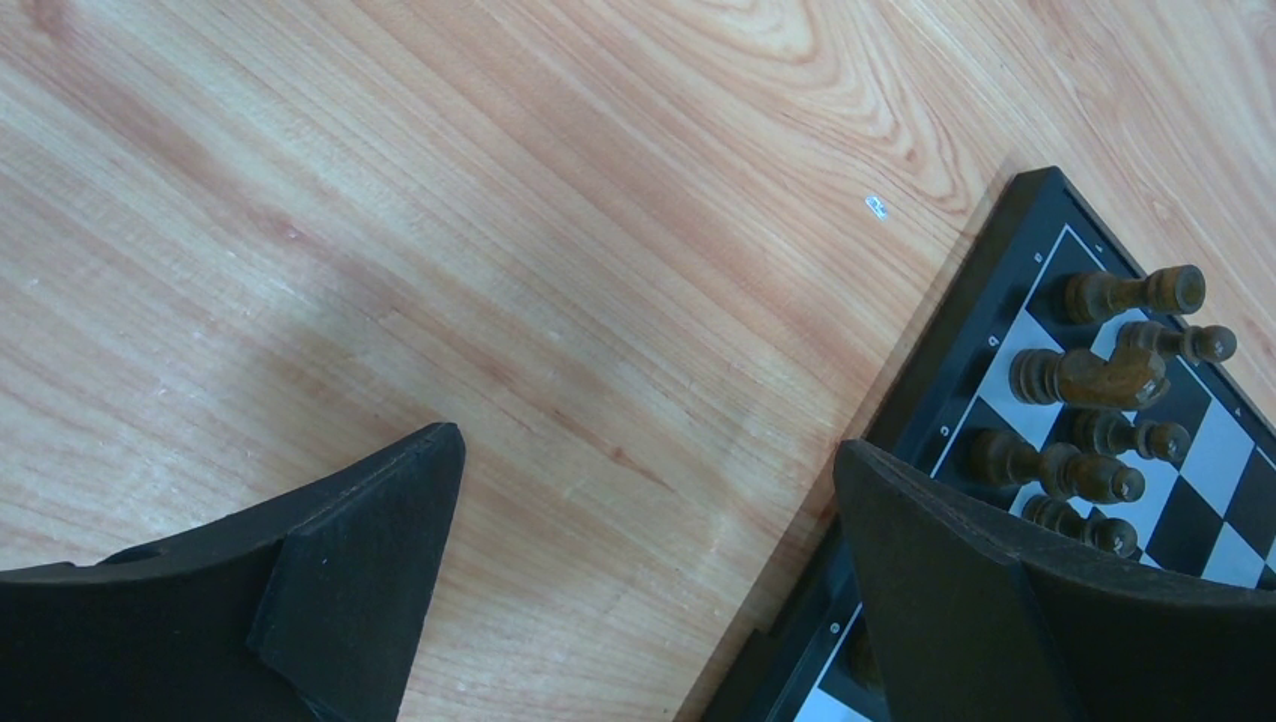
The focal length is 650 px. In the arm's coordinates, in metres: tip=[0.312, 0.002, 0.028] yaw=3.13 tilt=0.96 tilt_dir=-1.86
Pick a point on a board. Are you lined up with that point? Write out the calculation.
Board: at (1203, 518)
Going straight down, the gripper lands at: (618, 441)
Error right in the picture: about 0.215 m
Error up in the picture: about -0.029 m
Picture right, in the arm's axes = (cos(yaw), sin(yaw)) = (cos(3.13), sin(3.13)) = (-1.000, 0.012)
Picture up, in the arm's axes = (-sin(yaw), cos(yaw)) = (-0.012, -1.000)
Move = error right * picture right + error up * picture up = 0.215 * (-1.000, 0.012) + (-0.029) * (-0.012, -1.000) = (-0.215, 0.032) m
New position = tip + move = (0.312, 0.002) + (-0.215, 0.032) = (0.097, 0.034) m
Distance to move = sqrt((-0.215)^2 + 0.032^2) = 0.217 m
Lined up (within 0.02 m)? 0.217 >= 0.02, so no
